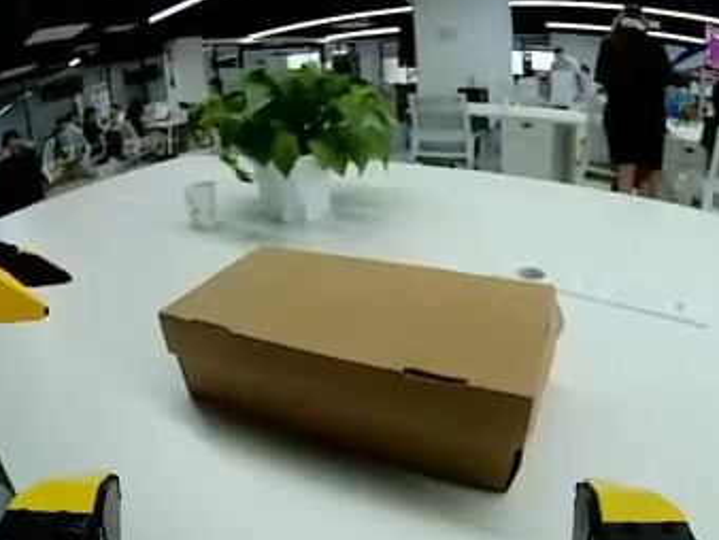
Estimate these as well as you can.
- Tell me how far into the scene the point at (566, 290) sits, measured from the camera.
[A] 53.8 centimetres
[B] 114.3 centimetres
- [A]
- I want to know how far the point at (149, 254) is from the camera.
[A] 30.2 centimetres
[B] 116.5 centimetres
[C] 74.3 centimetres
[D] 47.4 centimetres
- [C]
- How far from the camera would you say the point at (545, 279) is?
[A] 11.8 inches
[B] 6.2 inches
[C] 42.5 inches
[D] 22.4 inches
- [D]
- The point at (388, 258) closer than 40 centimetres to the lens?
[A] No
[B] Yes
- [A]
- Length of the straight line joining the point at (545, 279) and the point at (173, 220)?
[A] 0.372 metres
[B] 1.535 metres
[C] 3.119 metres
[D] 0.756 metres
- [D]
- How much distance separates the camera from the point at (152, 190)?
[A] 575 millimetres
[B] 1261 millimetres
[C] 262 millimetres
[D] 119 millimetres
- [B]
